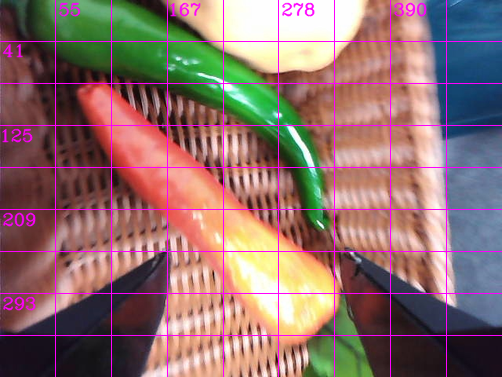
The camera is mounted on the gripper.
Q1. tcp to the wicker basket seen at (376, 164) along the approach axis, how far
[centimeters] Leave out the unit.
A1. 5.3

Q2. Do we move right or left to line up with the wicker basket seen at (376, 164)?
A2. right

